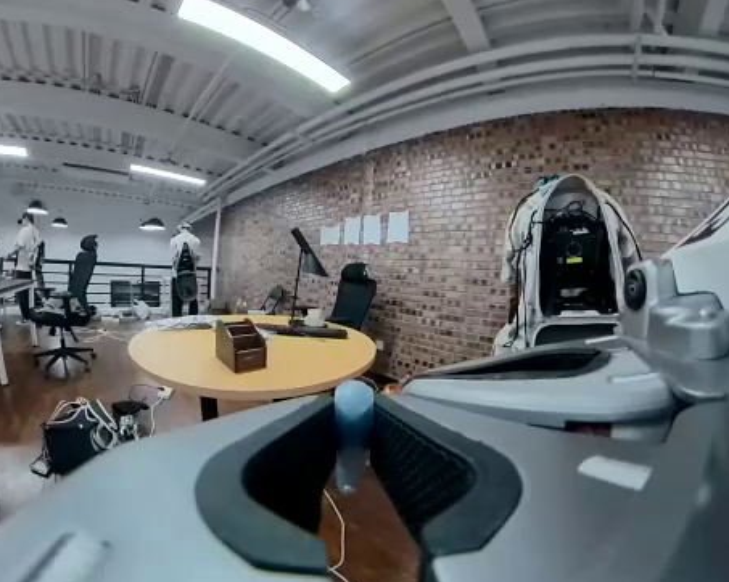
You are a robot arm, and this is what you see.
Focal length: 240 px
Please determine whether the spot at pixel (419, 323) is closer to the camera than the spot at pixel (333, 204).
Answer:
yes
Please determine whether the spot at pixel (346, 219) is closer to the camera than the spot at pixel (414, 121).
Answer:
no
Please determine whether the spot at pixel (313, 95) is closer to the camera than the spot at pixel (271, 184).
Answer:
yes
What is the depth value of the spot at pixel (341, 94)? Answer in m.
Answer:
2.23 m
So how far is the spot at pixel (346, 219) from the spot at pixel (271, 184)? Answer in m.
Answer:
1.95 m
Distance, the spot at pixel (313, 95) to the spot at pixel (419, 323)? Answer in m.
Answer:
2.61 m
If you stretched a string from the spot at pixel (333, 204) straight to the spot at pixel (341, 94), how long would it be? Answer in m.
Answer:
1.30 m
